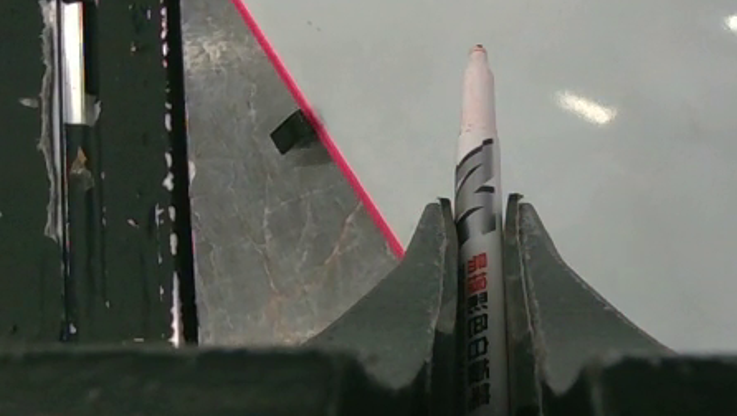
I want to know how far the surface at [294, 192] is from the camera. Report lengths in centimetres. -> Roughly 40.2 cm.
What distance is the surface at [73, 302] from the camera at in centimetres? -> It's about 42.3 cm away.
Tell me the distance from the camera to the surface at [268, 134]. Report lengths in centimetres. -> 40.5 cm from the camera.
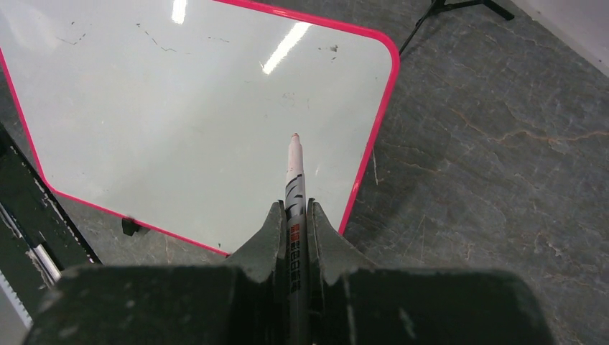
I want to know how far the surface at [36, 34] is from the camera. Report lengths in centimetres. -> Roughly 31.5 cm.
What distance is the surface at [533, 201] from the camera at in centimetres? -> It's about 40.9 cm away.
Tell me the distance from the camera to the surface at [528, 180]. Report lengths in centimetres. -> 41.3 cm from the camera.
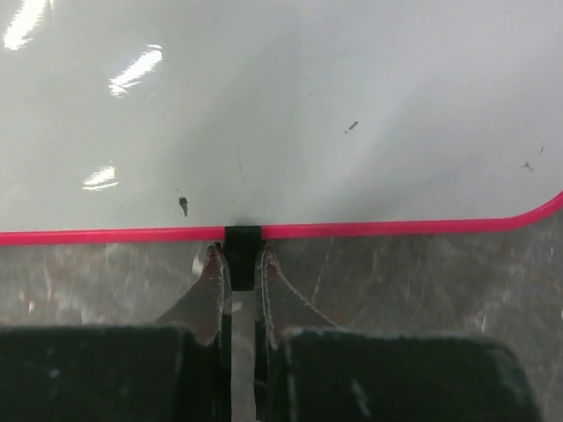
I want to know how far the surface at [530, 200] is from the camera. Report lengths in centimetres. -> Roughly 14.9 cm.
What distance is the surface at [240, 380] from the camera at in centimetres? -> It's about 6.4 cm away.
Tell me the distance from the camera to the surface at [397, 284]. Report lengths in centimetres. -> 17.5 cm from the camera.
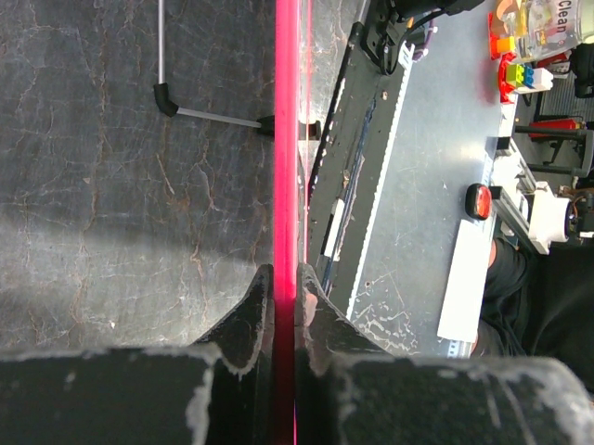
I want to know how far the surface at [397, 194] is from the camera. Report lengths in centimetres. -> Roughly 57.1 cm.
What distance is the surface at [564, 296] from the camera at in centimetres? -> It's about 103.8 cm away.
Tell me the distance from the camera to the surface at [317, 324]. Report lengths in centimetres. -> 9.0 cm from the camera.
